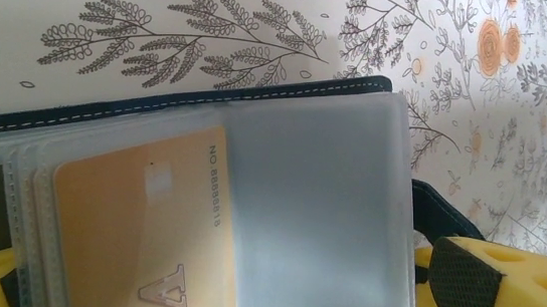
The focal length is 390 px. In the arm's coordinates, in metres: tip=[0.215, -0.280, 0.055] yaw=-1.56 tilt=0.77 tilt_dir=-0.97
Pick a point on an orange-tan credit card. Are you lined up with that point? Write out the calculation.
Orange-tan credit card: at (139, 236)
Going straight down, the gripper lands at: (193, 230)
Offset right in the image: about -0.018 m
Offset up in the image: about 0.003 m
Image right, in the arm's axes = (cos(yaw), sin(yaw)) = (cos(-1.56), sin(-1.56)) = (0.011, -1.000)
Image up, in the arm's axes = (-sin(yaw), cos(yaw)) = (1.000, 0.011)
Move = offset right * image right + offset up * image up = -0.018 * (0.011, -1.000) + 0.003 * (1.000, 0.011) = (0.003, 0.018) m
New position = tip + move = (0.215, -0.280) + (0.003, 0.018) = (0.218, -0.262) m
Distance to move = sqrt(0.003^2 + 0.018^2) = 0.018 m
Lined up (within 0.02 m)? 0.018 < 0.02, so yes
